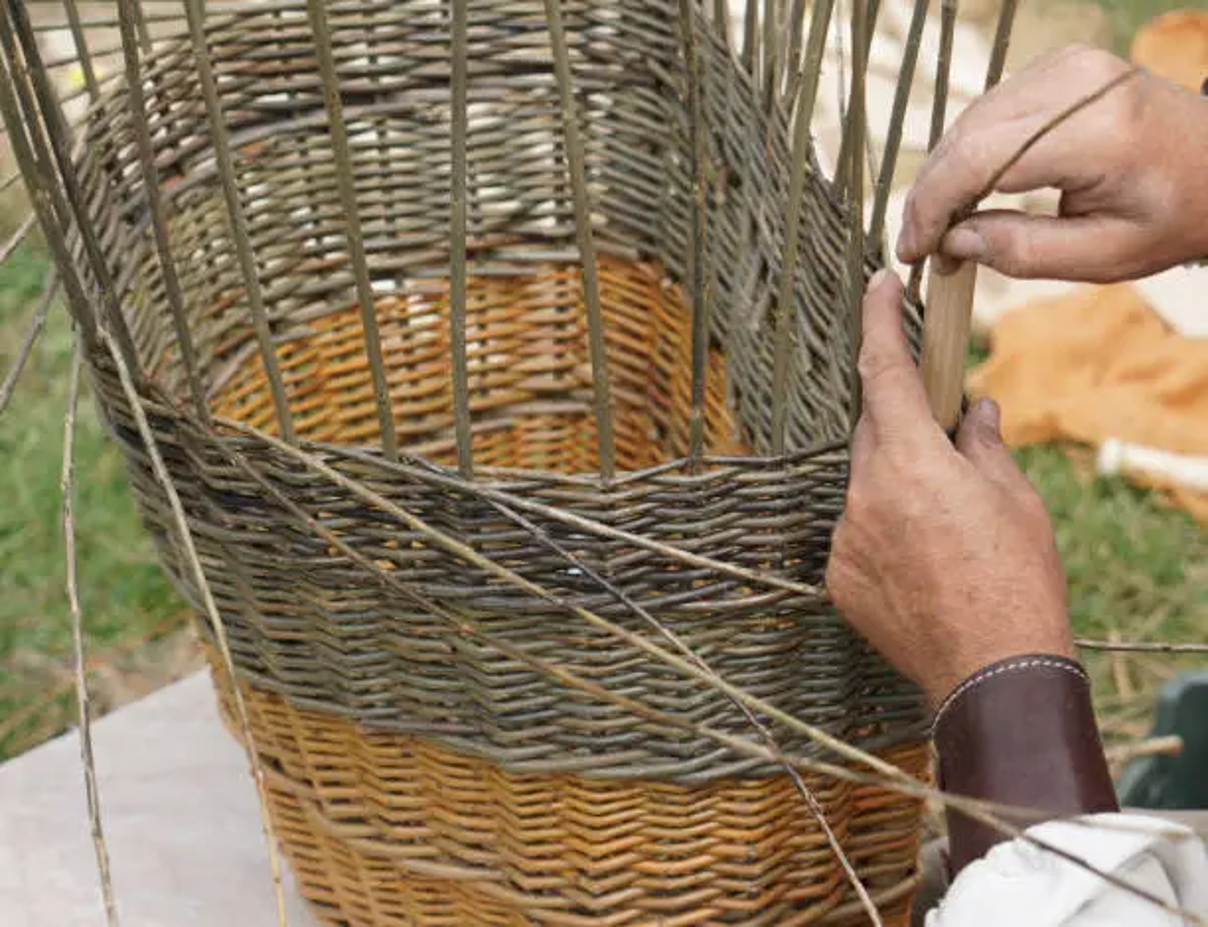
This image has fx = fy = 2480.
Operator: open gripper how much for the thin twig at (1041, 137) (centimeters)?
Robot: 0.5 centimeters
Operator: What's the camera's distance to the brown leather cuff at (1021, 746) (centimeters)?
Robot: 115.7 centimeters
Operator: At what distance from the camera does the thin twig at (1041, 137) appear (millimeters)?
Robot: 1149 millimeters
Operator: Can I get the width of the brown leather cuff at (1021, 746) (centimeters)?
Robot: 9.5 centimeters
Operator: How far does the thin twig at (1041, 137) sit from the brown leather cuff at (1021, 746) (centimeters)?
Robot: 28.3 centimeters
